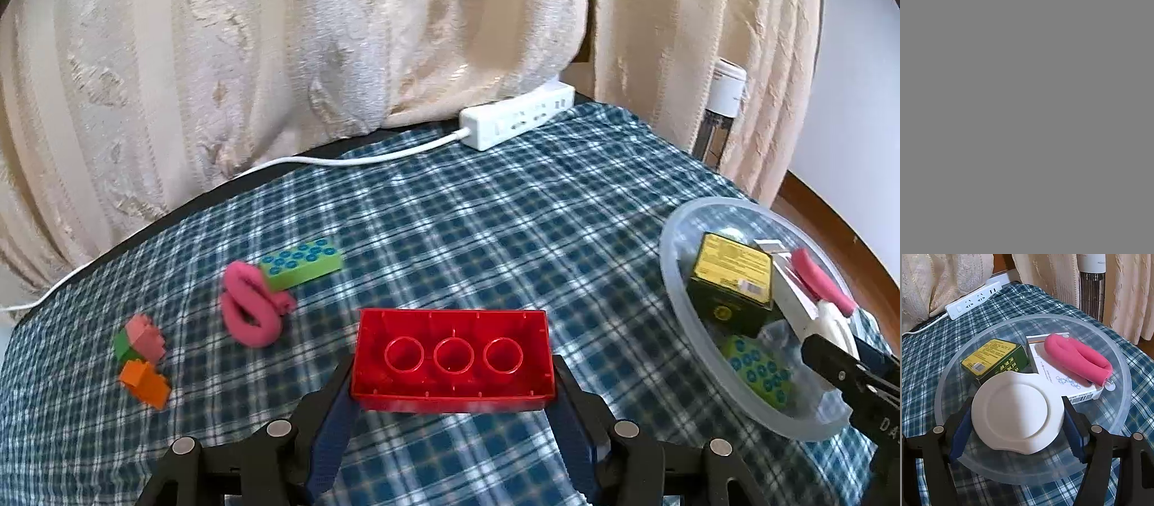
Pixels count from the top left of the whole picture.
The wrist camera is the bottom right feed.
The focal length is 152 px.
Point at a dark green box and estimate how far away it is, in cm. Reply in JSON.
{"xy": [995, 360], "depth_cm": 16.7}
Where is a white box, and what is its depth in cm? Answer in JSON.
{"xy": [1066, 385], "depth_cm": 14.1}
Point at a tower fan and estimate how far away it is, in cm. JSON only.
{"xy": [1091, 280], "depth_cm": 45.0}
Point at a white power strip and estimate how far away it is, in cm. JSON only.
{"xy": [973, 300], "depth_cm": 40.8}
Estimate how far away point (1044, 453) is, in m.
0.124
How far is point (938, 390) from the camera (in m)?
0.169
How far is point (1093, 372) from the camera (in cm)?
12.3
